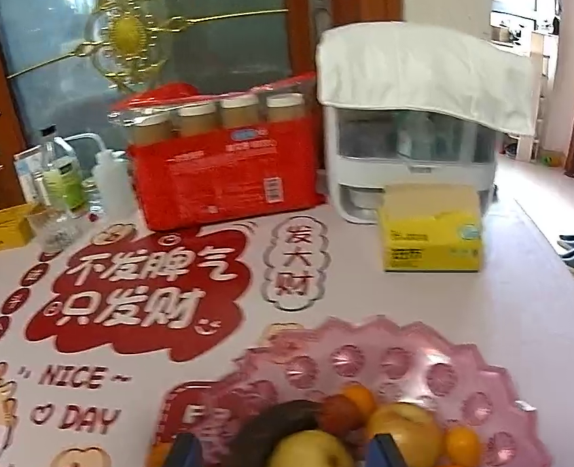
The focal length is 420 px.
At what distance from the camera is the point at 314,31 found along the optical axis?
0.669 meters

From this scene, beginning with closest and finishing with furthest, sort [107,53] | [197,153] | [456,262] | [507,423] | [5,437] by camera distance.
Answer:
1. [507,423]
2. [5,437]
3. [456,262]
4. [197,153]
5. [107,53]

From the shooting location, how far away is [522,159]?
111.09 inches

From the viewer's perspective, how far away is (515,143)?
112.57 inches

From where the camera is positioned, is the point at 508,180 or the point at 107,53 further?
the point at 508,180

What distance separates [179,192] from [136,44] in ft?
1.082

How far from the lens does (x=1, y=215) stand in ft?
2.467

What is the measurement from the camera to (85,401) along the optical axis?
38.5cm

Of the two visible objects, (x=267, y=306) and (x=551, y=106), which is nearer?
(x=267, y=306)

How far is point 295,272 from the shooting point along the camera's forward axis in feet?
1.793

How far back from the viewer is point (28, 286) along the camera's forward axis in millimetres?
587

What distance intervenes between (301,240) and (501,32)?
3.114 m

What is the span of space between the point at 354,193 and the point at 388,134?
0.344ft

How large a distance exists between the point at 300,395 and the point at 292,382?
14 mm

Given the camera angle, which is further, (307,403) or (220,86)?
(220,86)

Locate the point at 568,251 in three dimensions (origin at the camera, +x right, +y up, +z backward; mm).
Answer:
(1380, -4, -1719)

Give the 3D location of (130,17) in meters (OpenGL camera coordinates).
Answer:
(-0.281, 0.424, -0.670)

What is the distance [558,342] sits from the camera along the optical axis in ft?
1.323

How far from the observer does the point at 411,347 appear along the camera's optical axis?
349mm

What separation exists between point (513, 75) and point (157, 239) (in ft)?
1.932

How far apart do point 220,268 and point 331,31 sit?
37.1 centimetres

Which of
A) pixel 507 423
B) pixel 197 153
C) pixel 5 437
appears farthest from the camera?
pixel 197 153

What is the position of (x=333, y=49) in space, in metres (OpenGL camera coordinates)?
(0.059, 0.243, -0.505)
